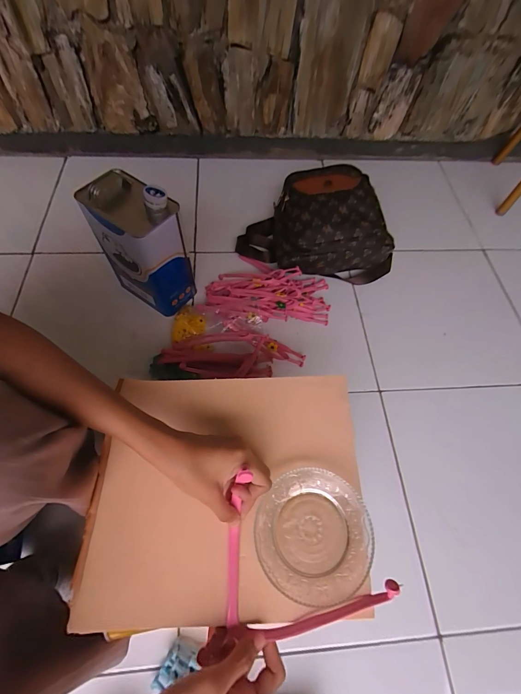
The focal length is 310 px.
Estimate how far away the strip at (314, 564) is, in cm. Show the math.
Endpoints: (226, 585), (399, 585)
True size: about 16.3 cm
Apparent size = 399 - 226 = 173 px
Depth = focal length * true size / apparent size = 310 * 16.3 / 173 = 29.2 cm
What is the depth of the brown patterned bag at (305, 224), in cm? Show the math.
Endpoints: (235, 246), (394, 246)
True size: about 38.8 cm
Apparent size = 394 - 235 = 159 px
Depth = focal length * true size / apparent size = 310 * 38.8 / 159 = 75.6 cm
